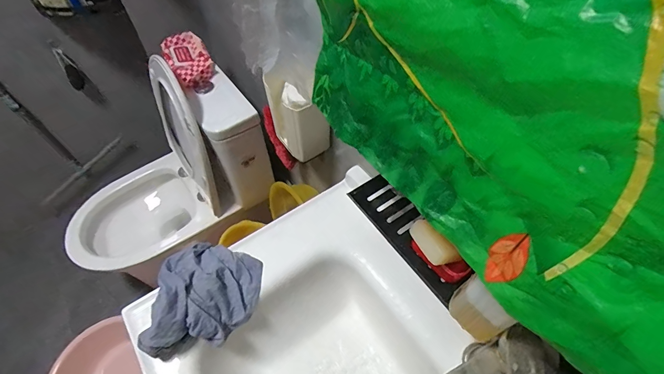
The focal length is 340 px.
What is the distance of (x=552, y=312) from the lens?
0.700 feet

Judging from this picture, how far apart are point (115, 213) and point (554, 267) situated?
1.345 metres

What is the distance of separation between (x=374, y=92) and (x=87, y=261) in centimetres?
112.7

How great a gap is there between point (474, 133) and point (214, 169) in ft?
2.900

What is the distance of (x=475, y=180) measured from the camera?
0.234 m

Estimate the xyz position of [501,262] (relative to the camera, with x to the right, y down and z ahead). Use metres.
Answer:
(0.118, 0.053, 0.238)

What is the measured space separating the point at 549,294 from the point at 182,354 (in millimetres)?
541

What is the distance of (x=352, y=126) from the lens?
0.326 m

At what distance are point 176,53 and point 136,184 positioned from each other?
490 mm

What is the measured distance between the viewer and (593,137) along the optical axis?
5.84 inches

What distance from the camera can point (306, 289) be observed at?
655mm

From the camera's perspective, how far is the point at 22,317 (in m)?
1.028

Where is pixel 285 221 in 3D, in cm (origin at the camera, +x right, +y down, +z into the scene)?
(-9.1, 6.7, 66.4)

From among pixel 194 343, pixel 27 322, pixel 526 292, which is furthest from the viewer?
pixel 27 322

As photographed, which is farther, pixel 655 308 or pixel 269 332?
pixel 269 332

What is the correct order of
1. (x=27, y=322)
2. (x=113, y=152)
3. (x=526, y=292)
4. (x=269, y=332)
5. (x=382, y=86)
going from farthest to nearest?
(x=113, y=152) → (x=27, y=322) → (x=269, y=332) → (x=382, y=86) → (x=526, y=292)

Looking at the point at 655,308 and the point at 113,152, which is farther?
the point at 113,152

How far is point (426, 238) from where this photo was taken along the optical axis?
441 millimetres

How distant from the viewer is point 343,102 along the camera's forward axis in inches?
12.71

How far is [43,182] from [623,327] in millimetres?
1697

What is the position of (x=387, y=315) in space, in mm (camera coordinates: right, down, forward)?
(110, 255, 675)

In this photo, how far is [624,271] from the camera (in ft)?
0.563

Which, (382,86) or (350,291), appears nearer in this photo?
(382,86)
